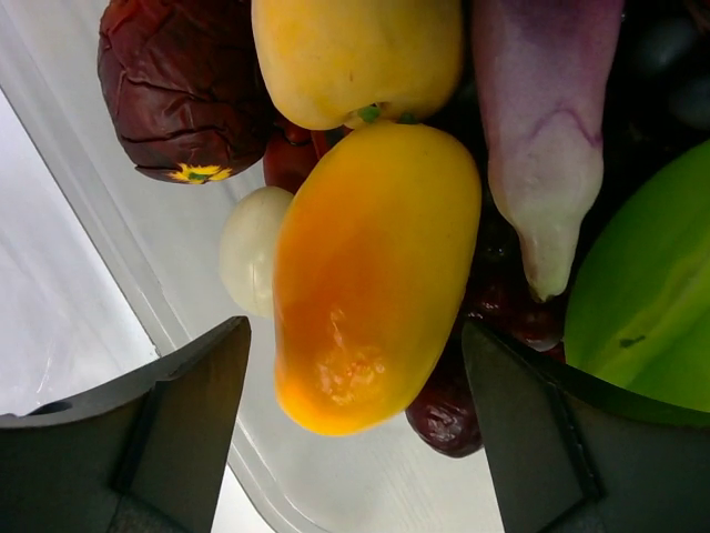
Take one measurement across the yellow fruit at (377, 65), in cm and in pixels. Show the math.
Actual span ≈ 5.6 cm
Endpoints: (260, 65), (462, 65)
Apparent span = 462 − 260 = 202 px
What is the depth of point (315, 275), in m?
0.127
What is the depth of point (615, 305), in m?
0.114
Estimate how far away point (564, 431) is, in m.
0.077
